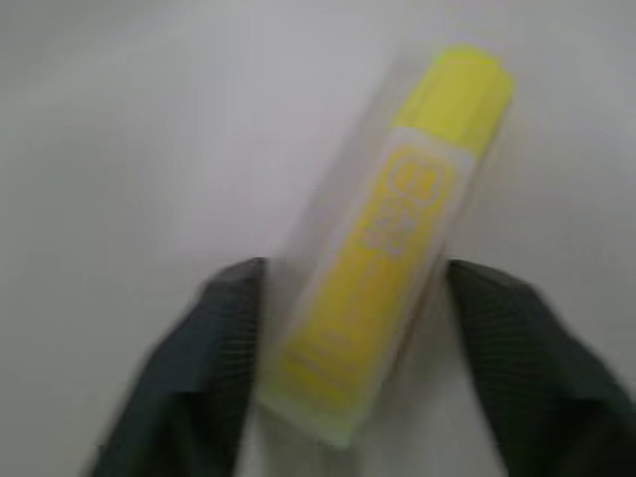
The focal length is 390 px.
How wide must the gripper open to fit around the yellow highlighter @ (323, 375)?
roughly 2.3 cm

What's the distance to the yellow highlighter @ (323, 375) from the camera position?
roughly 8.1 cm

